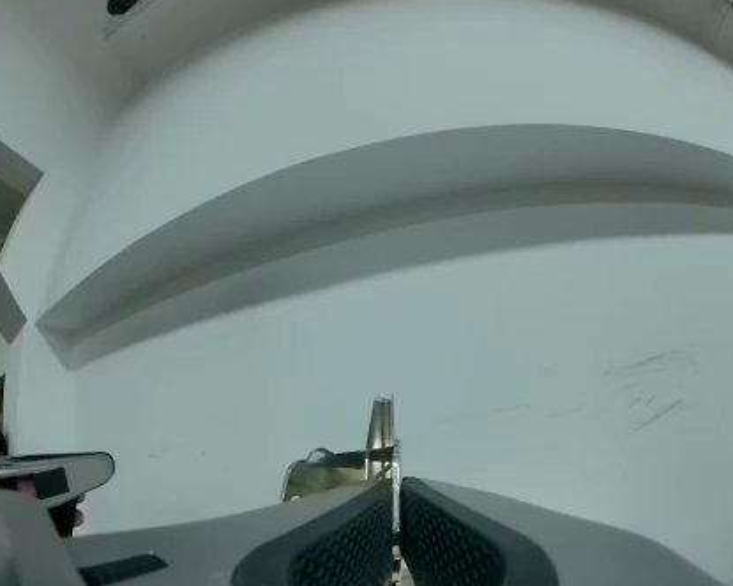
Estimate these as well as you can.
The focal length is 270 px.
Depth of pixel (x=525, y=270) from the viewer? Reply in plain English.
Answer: I'd estimate 46.0 centimeters.
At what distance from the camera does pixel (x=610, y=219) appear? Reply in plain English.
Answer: 46.3 centimeters or so.
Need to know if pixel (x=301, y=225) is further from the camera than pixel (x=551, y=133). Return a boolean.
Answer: True
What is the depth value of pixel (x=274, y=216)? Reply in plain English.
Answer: Its depth is about 55.9 centimeters.
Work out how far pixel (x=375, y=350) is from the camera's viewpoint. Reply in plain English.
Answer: It's about 46.4 centimeters away.
